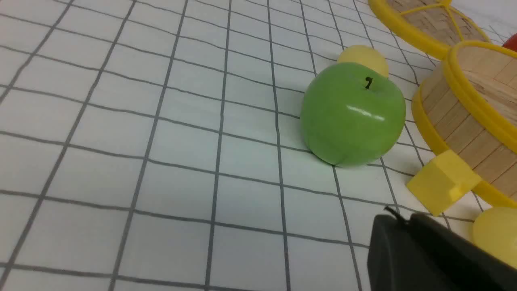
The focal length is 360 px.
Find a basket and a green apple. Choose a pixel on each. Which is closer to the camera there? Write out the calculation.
Basket: pixel (465, 96), depth ≈ 32.6 cm
Green apple: pixel (352, 117), depth ≈ 24.9 cm
Comparison: 24.9 < 32.6
Closer to the camera: green apple
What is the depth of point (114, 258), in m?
0.189
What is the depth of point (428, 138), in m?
0.360
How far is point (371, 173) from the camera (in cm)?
30.3
